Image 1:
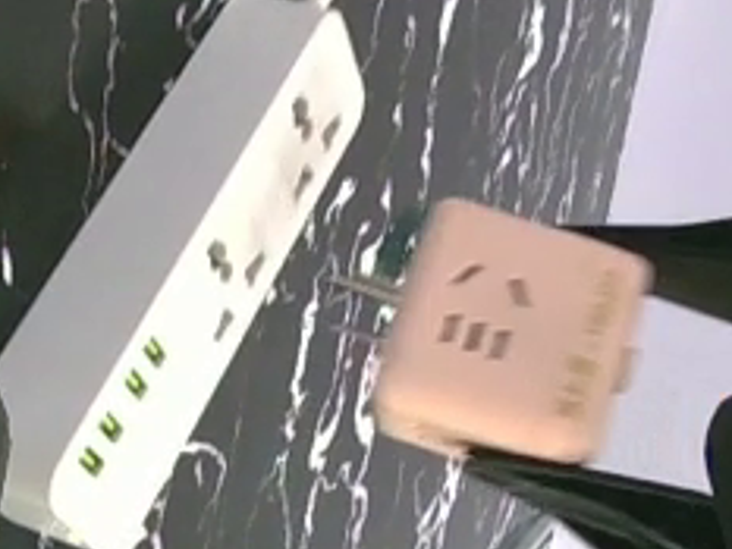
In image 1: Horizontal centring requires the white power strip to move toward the right.
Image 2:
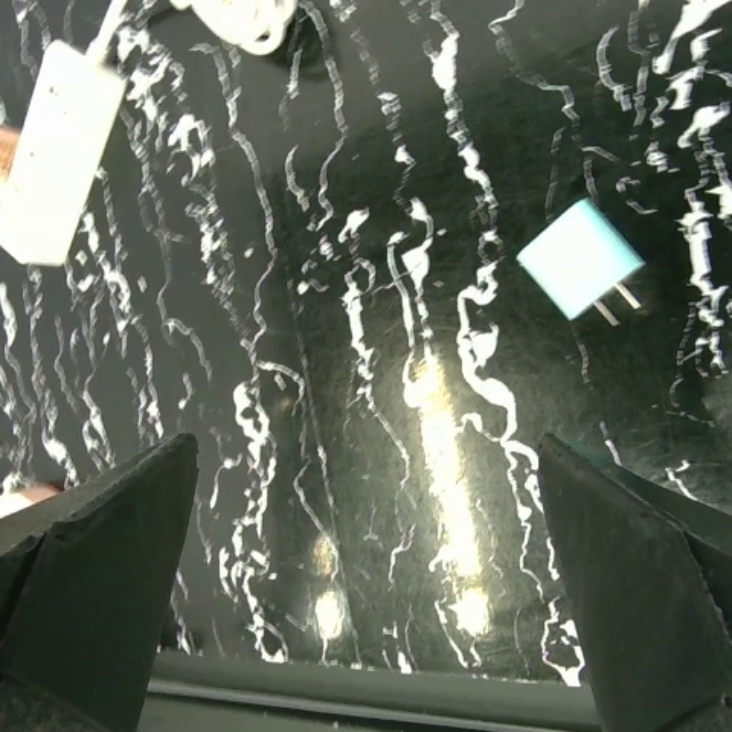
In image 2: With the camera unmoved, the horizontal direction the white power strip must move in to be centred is right.
